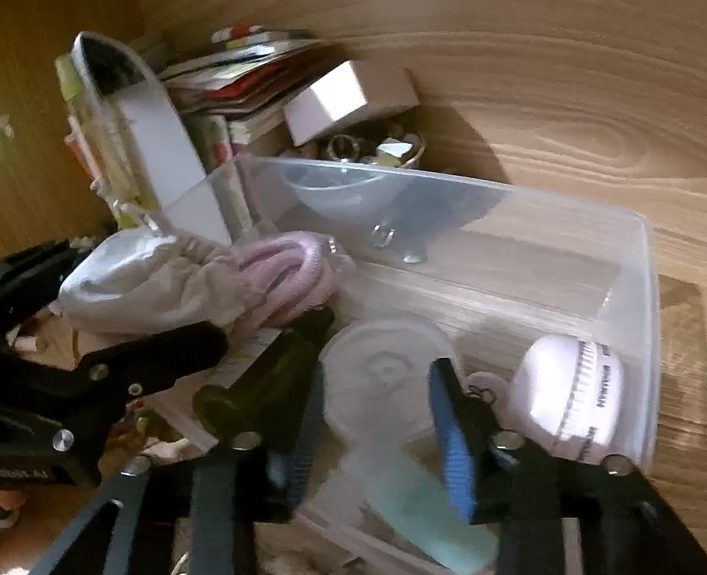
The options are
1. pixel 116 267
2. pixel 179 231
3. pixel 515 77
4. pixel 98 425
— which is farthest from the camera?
pixel 515 77

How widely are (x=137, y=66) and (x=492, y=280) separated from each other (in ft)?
0.898

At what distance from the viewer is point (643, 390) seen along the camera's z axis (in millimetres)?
81

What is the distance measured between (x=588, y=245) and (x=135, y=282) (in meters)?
0.202

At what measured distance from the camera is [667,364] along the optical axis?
14.6 centimetres

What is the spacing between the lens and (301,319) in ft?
0.642

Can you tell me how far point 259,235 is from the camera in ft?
0.896

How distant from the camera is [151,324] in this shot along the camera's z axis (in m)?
0.134

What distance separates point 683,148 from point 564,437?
219mm

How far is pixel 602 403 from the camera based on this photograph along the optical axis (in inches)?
3.58

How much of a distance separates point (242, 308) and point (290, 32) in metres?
0.233

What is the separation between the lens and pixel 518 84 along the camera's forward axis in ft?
0.687

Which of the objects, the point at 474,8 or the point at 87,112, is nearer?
the point at 474,8

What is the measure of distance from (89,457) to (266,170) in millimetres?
206

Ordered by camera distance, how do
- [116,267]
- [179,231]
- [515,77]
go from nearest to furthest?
[116,267] < [179,231] < [515,77]

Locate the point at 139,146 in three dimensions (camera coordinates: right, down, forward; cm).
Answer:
(-20.5, -13.2, 29.5)

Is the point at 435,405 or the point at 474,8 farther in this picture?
the point at 474,8

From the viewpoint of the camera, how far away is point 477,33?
199 mm

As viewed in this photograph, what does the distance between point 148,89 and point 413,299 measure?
23.6 centimetres

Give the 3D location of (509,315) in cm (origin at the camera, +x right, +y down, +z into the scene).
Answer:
(8.7, 1.6, 19.7)

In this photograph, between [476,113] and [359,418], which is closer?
[359,418]

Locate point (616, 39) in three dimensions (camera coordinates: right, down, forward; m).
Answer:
(0.159, -0.152, 0.148)

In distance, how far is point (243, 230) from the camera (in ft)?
0.873
